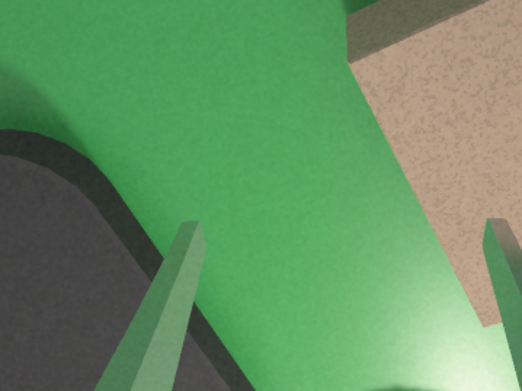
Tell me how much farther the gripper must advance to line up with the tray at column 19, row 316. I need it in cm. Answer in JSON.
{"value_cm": 10.9}
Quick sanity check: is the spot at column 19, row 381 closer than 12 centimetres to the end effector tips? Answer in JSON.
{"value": false}
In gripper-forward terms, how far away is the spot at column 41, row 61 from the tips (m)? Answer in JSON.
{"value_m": 0.107}
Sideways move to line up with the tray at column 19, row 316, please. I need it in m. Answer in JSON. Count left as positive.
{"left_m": 0.168}
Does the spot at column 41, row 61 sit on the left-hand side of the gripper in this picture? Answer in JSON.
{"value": true}
